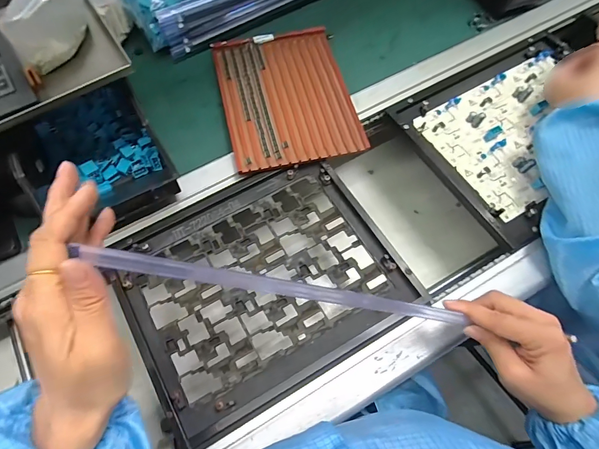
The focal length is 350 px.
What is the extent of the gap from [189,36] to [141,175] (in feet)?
0.772

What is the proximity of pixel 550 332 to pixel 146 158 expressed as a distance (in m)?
0.462

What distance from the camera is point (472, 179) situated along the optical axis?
50.7cm

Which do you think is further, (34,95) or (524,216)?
(524,216)

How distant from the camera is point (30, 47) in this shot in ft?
1.033

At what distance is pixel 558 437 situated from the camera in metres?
0.326

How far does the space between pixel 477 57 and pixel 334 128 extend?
261 millimetres

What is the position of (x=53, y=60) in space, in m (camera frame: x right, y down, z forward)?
(-0.247, -0.165, 0.335)

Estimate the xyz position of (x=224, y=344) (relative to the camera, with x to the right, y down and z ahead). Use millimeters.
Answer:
(-88, 139, 399)

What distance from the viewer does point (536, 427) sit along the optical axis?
1.132 ft

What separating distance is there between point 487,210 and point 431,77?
0.221 m

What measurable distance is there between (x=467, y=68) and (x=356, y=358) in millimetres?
455

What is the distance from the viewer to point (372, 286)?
44.1cm

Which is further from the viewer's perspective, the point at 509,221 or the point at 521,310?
the point at 509,221

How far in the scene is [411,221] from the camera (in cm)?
60.5

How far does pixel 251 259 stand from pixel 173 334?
0.129 m

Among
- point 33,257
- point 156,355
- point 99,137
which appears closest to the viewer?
point 33,257

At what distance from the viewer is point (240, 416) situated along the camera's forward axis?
0.365 m

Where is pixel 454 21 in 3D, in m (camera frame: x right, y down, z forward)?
(0.254, -0.338, 0.630)

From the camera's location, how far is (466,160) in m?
0.518

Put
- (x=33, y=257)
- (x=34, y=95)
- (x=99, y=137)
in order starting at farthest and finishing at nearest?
1. (x=99, y=137)
2. (x=34, y=95)
3. (x=33, y=257)

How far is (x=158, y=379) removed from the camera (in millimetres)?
369

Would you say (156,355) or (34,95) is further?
(156,355)
